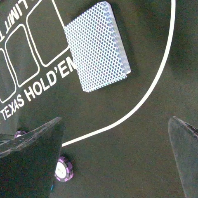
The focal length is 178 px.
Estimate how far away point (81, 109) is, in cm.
25.6
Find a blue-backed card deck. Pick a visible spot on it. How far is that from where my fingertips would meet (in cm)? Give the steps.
Where the fingertips would meet: pixel (115, 120), depth ≈ 14.9 cm
Blue-backed card deck: pixel (97, 51), depth ≈ 21.1 cm
Forward = object depth - fingertip depth = 21.1 - 14.9 = 6.2 cm
Right of the fingertips ≈ -2.2 cm
Down from the fingertips ≈ -7.4 cm
Total distance = sqrt(forward^2 + right^2 + down^2) = sqrt(6.2^2 + (-2.2)^2 + (-7.4)^2) = 9.9 cm
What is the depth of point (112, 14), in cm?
20.8
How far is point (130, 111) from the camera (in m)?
0.216
